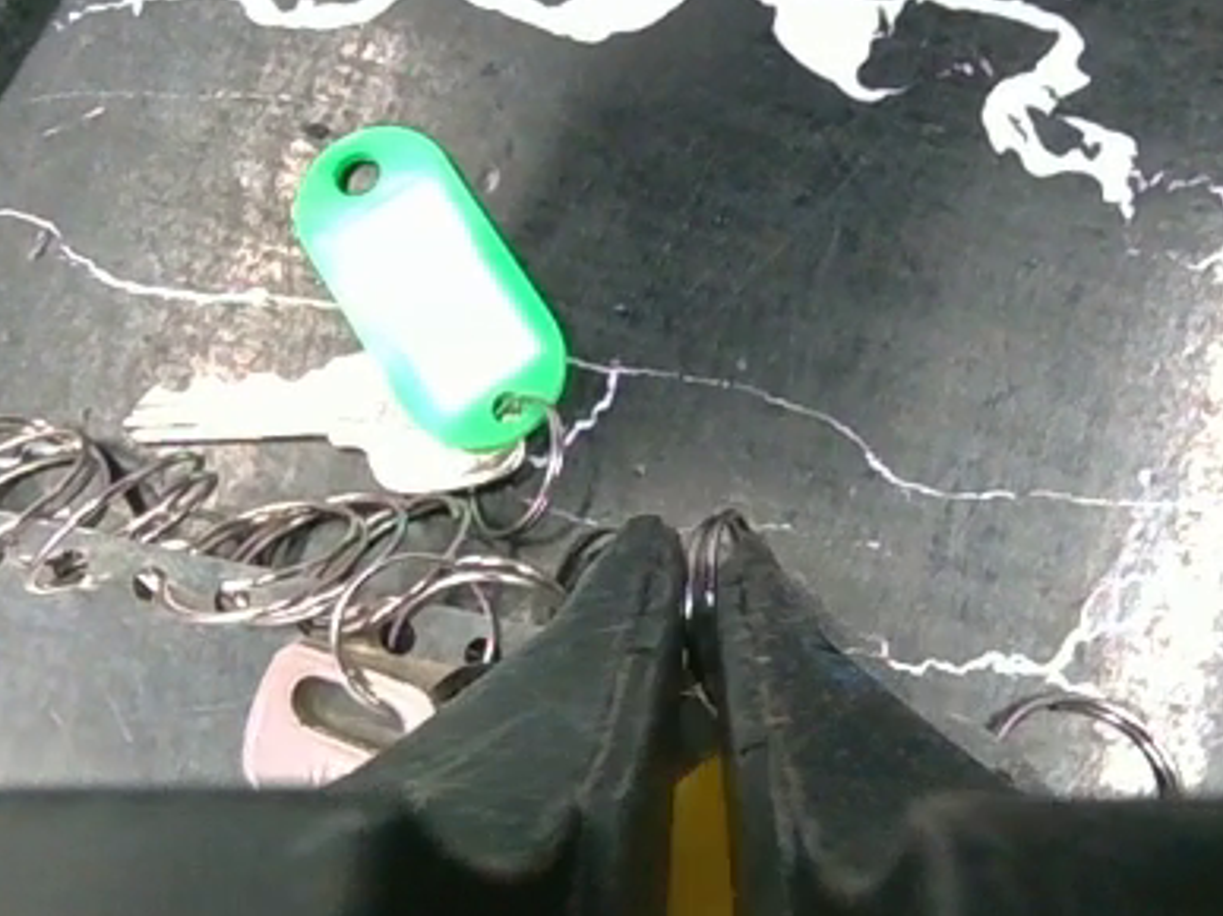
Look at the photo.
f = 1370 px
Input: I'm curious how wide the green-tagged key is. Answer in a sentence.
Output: The green-tagged key is approximately 2.2 cm in width.
